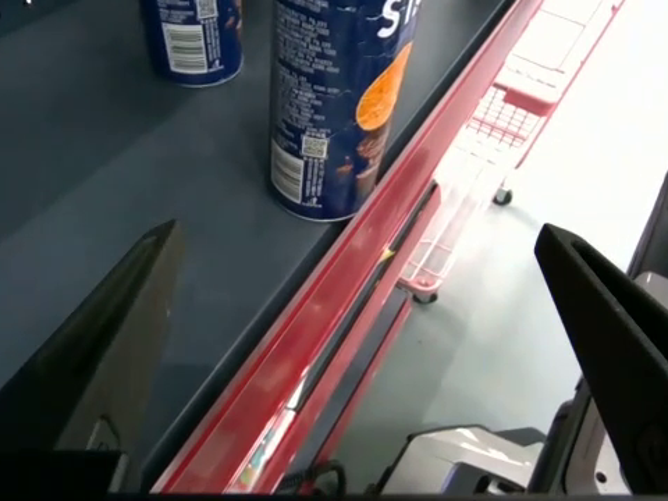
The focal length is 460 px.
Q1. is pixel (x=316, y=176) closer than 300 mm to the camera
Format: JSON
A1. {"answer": true}

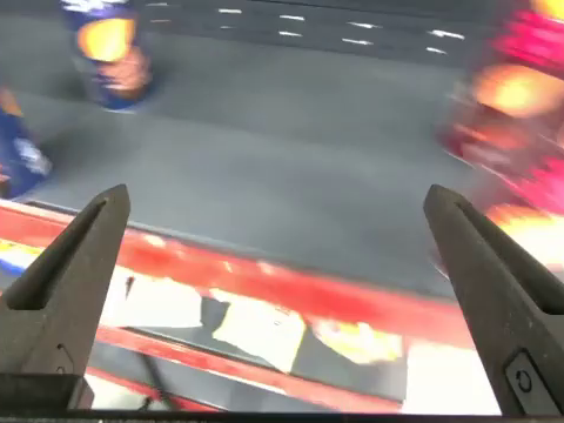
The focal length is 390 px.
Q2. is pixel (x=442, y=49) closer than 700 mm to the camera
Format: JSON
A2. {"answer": true}

